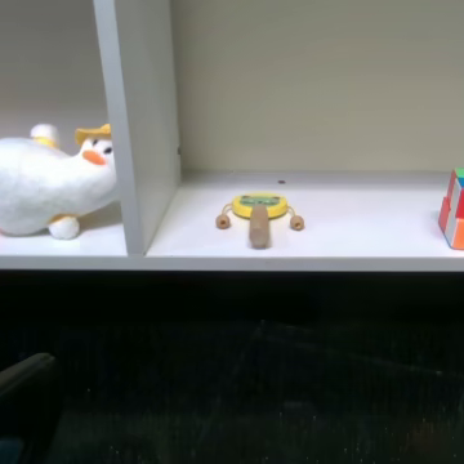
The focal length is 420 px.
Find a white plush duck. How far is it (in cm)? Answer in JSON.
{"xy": [40, 187], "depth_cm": 30.9}
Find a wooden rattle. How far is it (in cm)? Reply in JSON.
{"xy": [258, 206], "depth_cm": 37.1}
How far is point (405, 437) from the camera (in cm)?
27.9
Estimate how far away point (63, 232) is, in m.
0.323
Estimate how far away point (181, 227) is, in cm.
35.0
